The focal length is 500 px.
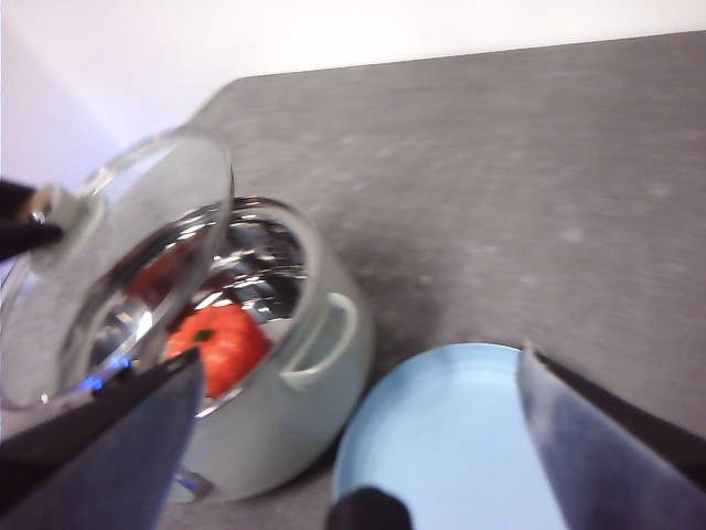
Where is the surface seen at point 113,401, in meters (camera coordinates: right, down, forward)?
(-0.047, 0.026, 0.095)

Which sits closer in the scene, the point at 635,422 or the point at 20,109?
the point at 635,422

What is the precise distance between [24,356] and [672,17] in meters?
0.762

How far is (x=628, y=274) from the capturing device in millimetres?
420

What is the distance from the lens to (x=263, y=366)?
12.77 inches

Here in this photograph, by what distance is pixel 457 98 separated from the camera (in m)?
0.689

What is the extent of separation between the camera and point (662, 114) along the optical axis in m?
0.524

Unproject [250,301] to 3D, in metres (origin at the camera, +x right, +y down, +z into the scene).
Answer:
(-0.113, 0.039, 0.505)

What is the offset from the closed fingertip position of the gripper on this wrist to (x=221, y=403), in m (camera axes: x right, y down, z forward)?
(-0.089, 0.063, 0.183)

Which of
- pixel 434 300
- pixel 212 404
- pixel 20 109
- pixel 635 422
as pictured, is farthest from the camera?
pixel 20 109

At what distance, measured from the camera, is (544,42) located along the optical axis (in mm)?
694

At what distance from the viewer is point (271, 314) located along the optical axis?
0.512 meters

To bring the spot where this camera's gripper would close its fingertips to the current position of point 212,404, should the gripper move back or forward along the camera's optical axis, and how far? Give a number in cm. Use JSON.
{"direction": "forward", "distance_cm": 18.3}

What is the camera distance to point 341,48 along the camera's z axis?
865 mm

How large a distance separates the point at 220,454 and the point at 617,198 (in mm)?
413

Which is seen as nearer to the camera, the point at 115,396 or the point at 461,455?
the point at 115,396

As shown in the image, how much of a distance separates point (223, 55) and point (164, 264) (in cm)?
70.5

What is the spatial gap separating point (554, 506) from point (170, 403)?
0.995ft

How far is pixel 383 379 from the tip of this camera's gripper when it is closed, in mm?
288

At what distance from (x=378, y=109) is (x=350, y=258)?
0.297 meters

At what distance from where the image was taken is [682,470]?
0.255 feet

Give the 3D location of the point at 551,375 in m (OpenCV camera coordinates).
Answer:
(0.044, 0.026, 0.116)

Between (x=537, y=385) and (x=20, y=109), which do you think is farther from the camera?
(x=20, y=109)

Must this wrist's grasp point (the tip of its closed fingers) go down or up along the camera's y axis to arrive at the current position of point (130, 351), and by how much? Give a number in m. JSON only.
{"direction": "down", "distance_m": 0.032}

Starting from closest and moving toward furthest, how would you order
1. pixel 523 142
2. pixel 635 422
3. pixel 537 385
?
pixel 635 422, pixel 537 385, pixel 523 142

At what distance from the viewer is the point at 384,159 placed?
25.98 inches

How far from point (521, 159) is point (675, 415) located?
31.5cm
